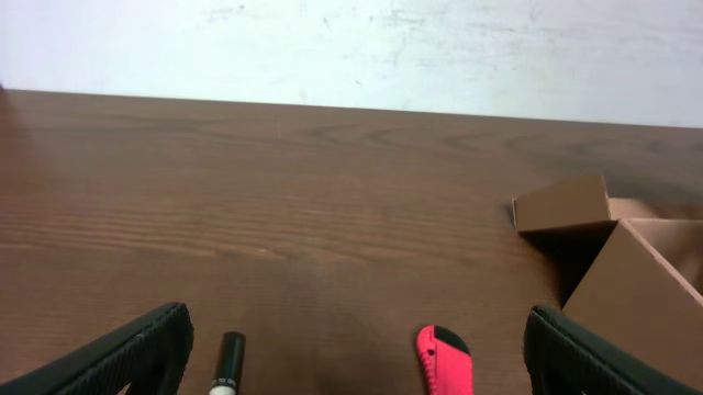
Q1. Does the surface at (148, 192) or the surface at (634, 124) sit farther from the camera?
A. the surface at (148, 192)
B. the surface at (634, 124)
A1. B

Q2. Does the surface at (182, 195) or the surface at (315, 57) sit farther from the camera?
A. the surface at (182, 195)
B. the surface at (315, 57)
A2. B

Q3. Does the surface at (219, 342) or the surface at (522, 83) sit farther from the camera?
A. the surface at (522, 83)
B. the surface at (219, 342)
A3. A

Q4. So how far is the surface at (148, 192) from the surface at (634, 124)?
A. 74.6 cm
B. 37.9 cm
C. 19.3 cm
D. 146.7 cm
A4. A

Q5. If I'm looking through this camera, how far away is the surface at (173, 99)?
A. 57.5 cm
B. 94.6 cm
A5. A

